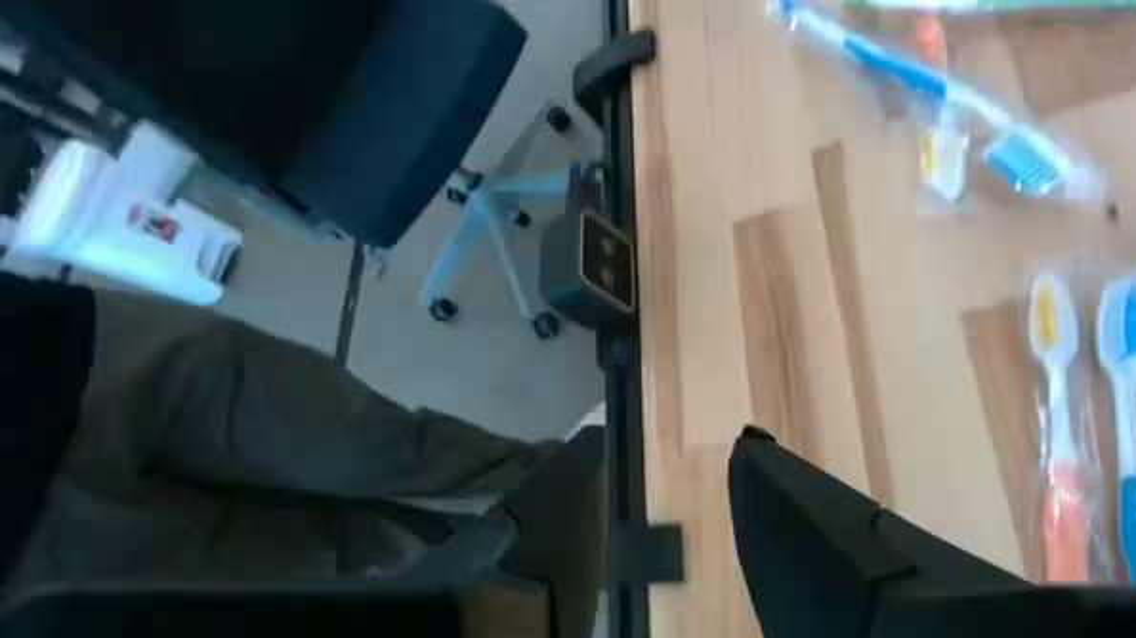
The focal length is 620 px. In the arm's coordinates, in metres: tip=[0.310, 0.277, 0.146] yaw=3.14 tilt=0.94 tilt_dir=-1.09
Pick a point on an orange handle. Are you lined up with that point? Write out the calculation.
Orange handle: pixel (1066, 522)
Where the gripper would land if it went straight down: (869, 549)
Gap right in the image ≈ 0.062 m
Gap up in the image ≈ 0.004 m
Image right, in the arm's axes = (cos(yaw), sin(yaw)) = (cos(3.14), sin(3.14)) = (-1.000, 0.002)
Image up, in the arm's axes = (-sin(yaw), cos(yaw)) = (-0.002, -1.000)
Move = gap right * image right + gap up * image up = 0.062 * (-1.000, 0.002) + 0.004 * (-0.002, -1.000) = (-0.062, -0.004) m
New position = tip + move = (0.310, 0.277) + (-0.062, -0.004) = (0.248, 0.273) m
Length of the move = sqrt((-0.062)^2 + (-0.004)^2) = 0.062 m
Lined up (within 0.02 m)? 0.062 >= 0.02, so no
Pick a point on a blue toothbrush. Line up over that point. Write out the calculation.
Blue toothbrush: pixel (1127, 333)
Where the gripper would land if it went straight down: (869, 549)
Gap right in the image ≈ 0.093 m
Gap up in the image ≈ 0.060 m
Image right, in the arm's axes = (cos(yaw), sin(yaw)) = (cos(3.14), sin(3.14)) = (-1.000, 0.002)
Image up, in the arm's axes = (-sin(yaw), cos(yaw)) = (-0.002, -1.000)
Move = gap right * image right + gap up * image up = 0.093 * (-1.000, 0.002) + 0.060 * (-0.002, -1.000) = (-0.093, -0.060) m
New position = tip + move = (0.310, 0.277) + (-0.093, -0.060) = (0.217, 0.217) m
Length of the move = sqrt((-0.093)^2 + (-0.060)^2) = 0.111 m
Lined up before the move (within 0.02 m)? 0.111 >= 0.02, so no
